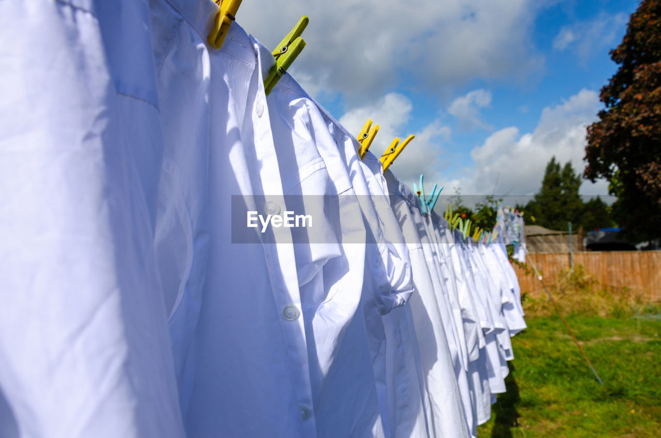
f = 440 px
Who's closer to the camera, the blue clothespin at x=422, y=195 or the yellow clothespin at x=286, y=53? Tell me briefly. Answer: The yellow clothespin is closer to the camera.
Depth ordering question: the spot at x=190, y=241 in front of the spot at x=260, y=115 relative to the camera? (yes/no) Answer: Yes.
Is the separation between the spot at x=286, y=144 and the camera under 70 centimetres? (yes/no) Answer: Yes.
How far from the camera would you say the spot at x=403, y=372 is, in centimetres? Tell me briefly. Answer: The camera is 51.2 centimetres from the spot at x=403, y=372.
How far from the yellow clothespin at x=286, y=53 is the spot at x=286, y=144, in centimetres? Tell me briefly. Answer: 8.1 centimetres or so.
